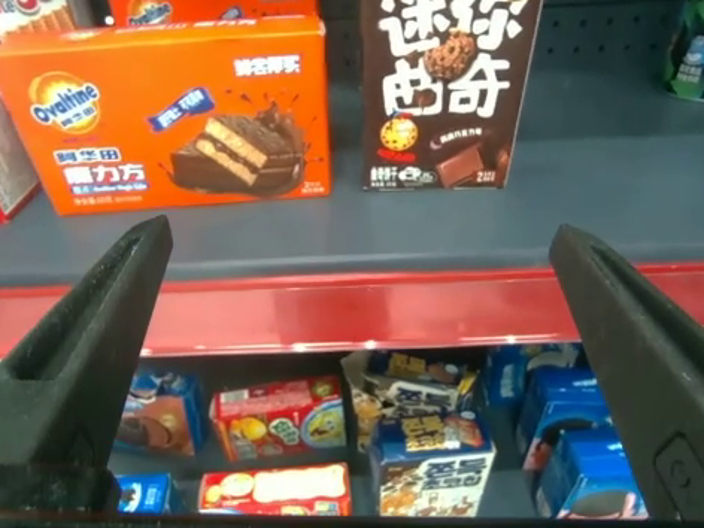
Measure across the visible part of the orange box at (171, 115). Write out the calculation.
Real size ≈ 16.6 cm
Edges: (17, 126), (325, 105)
Size in pixels = √((325 - 17)² + (126 - 105)²) = 309 px
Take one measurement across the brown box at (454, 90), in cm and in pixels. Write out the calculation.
Real size ≈ 8.4 cm
Edges: (363, 90), (522, 90)
Size in pixels = 522 - 363 = 159 px
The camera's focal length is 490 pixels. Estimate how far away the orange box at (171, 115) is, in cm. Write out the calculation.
Distance from the camera = focal length × real size / size in pixels = 490 × 16.6 / 309 = 26.3 cm
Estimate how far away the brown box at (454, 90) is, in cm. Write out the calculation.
Distance from the camera = focal length × real size / size in pixels = 490 × 8.4 / 159 = 25.9 cm
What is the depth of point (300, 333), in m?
0.250
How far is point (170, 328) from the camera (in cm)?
25.0
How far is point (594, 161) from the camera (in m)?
0.310
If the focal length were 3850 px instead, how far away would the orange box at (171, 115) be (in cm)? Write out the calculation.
Distance from the camera = focal length × real size / size in pixels = 3850 × 16.6 / 309 = 206.8 cm
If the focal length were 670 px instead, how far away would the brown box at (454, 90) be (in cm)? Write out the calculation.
Distance from the camera = focal length × real size / size in pixels = 670 × 8.4 / 159 = 35.4 cm
